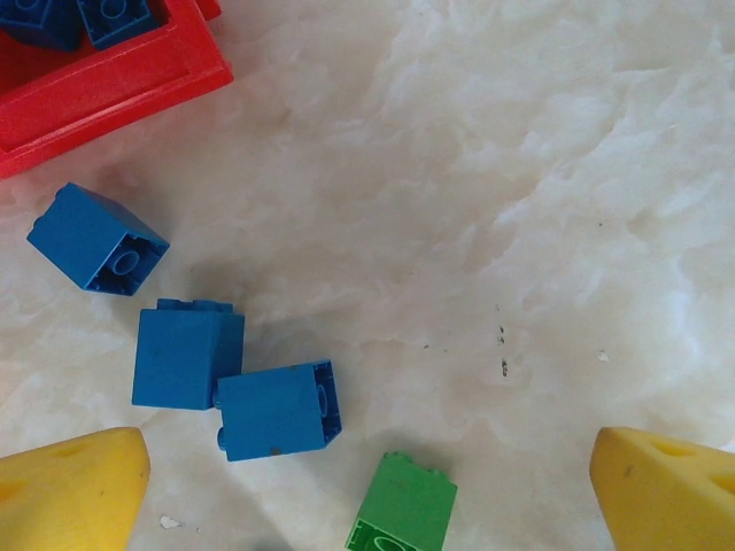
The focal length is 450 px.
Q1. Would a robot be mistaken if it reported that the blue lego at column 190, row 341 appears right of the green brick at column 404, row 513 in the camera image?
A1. yes

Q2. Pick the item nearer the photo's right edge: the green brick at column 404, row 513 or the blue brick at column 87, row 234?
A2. the green brick

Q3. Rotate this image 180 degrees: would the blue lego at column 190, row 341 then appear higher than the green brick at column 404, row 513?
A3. no

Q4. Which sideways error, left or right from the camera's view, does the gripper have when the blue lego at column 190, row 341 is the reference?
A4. right

